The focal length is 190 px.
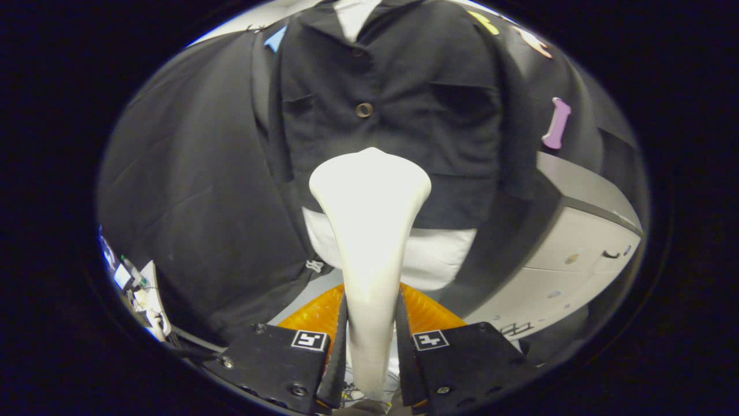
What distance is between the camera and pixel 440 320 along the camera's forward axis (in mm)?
81

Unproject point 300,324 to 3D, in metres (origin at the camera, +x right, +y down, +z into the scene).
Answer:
(-0.040, 0.071, 0.076)

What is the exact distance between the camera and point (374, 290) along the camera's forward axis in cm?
10.4

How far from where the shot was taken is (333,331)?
0.245ft

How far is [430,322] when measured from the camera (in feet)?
0.265

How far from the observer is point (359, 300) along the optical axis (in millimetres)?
102

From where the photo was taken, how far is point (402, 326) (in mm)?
78

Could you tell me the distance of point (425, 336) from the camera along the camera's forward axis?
0.062 m

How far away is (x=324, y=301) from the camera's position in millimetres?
106

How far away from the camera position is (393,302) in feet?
0.341
